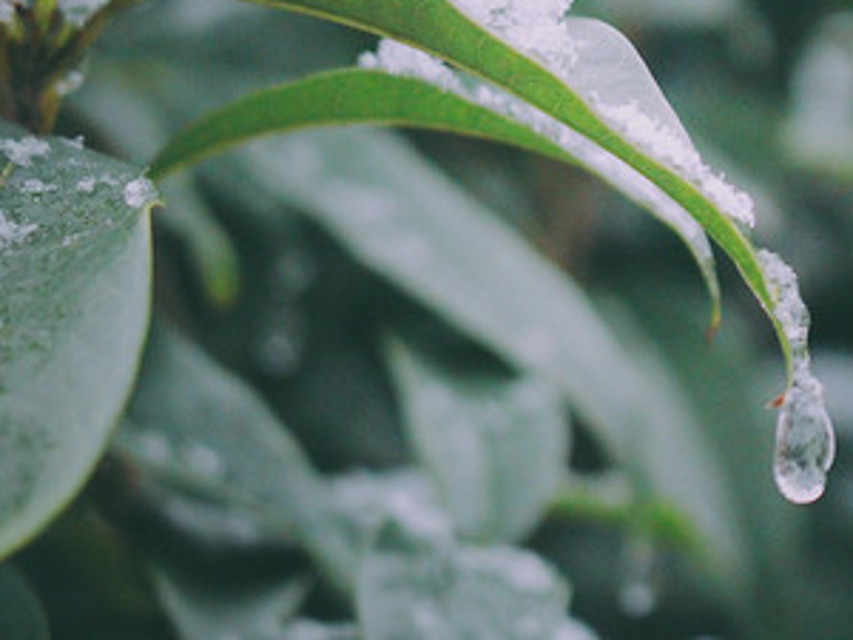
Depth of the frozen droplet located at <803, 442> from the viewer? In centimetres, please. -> 15.9 centimetres
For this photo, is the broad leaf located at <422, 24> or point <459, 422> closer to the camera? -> The broad leaf located at <422, 24>
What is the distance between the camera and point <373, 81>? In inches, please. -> 6.7 inches
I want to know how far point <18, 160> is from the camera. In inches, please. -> 6.2 inches
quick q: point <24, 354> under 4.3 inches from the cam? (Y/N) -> N
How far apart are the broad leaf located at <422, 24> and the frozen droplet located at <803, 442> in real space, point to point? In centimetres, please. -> 4.7 centimetres
